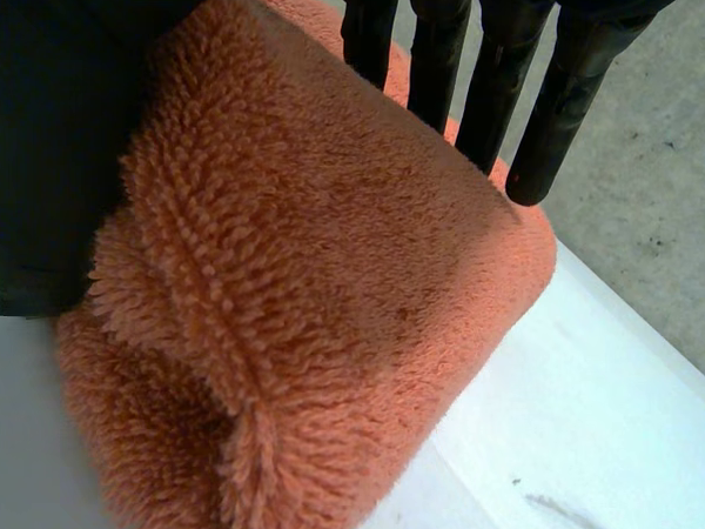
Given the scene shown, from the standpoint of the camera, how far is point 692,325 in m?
0.55

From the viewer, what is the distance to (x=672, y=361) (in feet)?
1.56

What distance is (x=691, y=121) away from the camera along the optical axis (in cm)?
52.7

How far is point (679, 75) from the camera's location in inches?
20.85

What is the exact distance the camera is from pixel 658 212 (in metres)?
0.55

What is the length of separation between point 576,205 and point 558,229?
0.04m

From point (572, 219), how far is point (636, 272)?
0.329 feet

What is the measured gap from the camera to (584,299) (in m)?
0.42

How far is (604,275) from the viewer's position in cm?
59.1

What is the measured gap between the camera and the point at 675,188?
542 millimetres

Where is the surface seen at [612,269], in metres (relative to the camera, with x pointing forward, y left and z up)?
(0.585, -0.333, -0.007)

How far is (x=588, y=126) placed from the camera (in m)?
0.58

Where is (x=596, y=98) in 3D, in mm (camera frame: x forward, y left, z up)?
(578, -310, 212)

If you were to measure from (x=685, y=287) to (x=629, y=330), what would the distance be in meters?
0.18

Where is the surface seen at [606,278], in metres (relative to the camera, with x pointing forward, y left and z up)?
(0.589, -0.327, -0.017)
